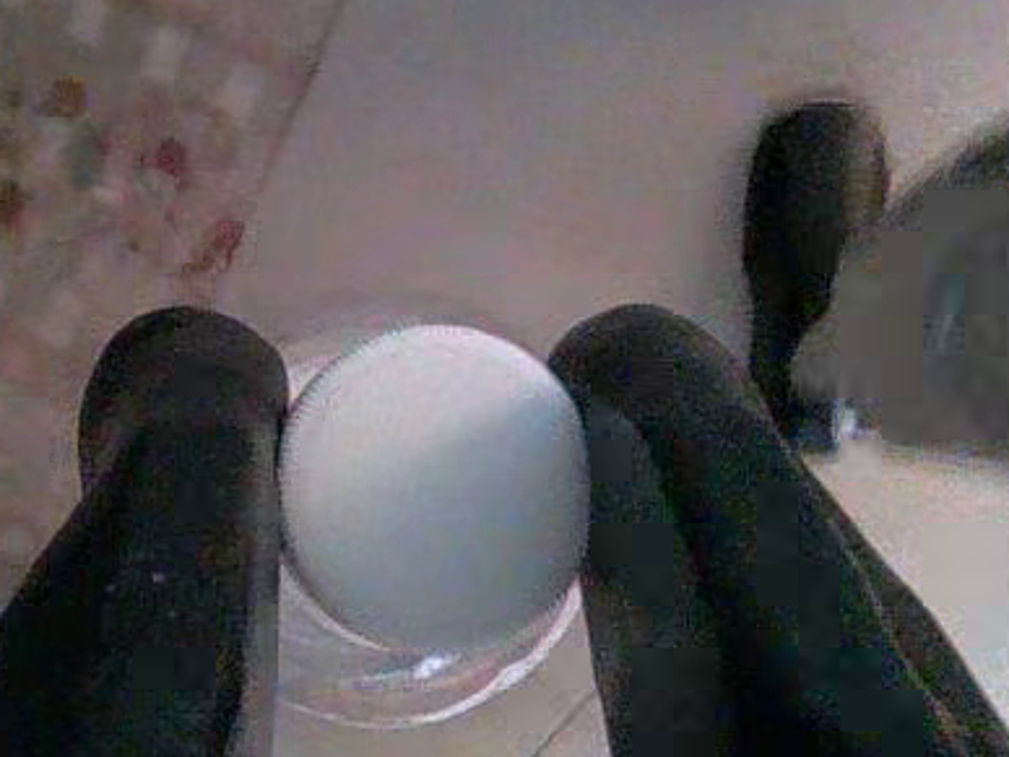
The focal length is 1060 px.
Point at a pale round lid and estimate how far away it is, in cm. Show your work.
Location: (435, 469)
Edge pixels: (434, 326), (434, 649)
Apparent size = 649 − 326 = 323 px
Actual size ≈ 2.6 cm
Depth = focal length × actual size / apparent size = 1060 × 2.6 / 323 = 8.5 cm
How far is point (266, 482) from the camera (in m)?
0.080
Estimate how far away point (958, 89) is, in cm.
57.1
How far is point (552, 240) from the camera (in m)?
0.625
